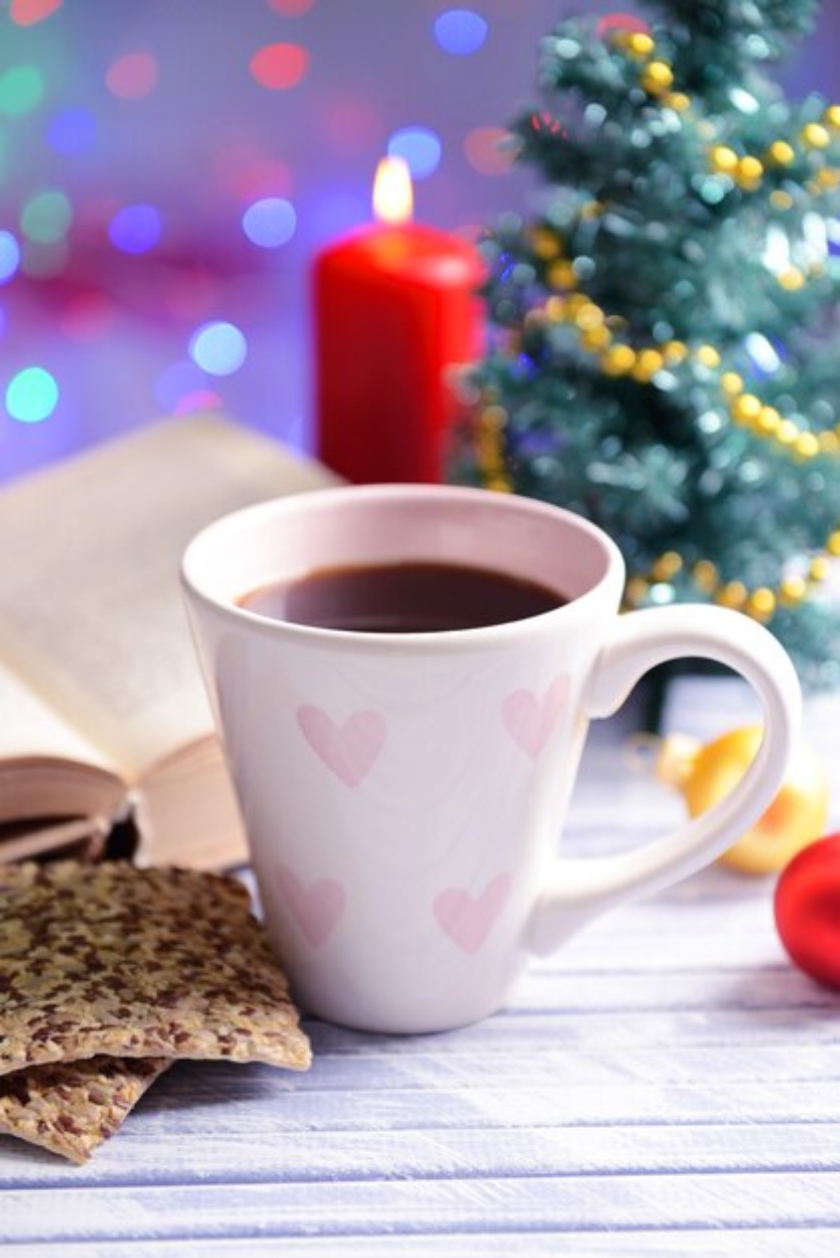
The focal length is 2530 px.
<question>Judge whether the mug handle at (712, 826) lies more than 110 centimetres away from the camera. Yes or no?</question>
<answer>no</answer>
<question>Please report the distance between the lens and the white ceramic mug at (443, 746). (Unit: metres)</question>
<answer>0.53 metres, roughly.</answer>
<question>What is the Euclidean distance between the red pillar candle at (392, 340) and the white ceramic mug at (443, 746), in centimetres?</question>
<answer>I get 24 centimetres.</answer>
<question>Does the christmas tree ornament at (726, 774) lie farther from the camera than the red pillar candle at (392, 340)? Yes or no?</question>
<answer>no</answer>
